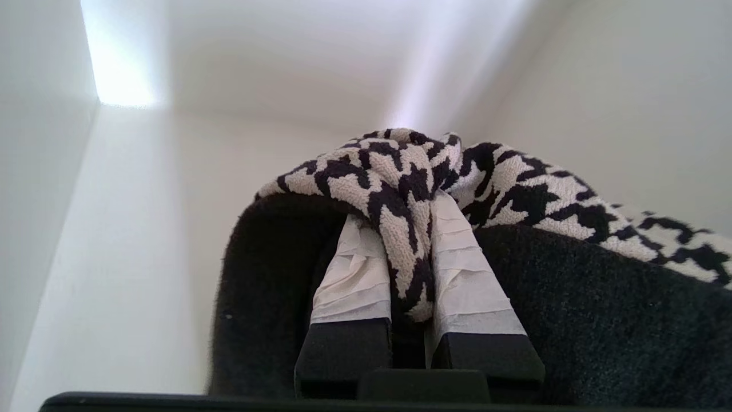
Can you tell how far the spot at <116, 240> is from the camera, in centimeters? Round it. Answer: 48 centimeters
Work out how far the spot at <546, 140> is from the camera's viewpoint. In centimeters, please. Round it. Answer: 72 centimeters
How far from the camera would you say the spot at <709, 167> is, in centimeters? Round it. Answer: 47 centimeters
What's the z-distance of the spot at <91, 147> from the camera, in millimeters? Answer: 531 millimeters
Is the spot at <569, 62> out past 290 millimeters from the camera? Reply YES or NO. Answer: YES
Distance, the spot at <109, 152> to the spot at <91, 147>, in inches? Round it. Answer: 1 inch
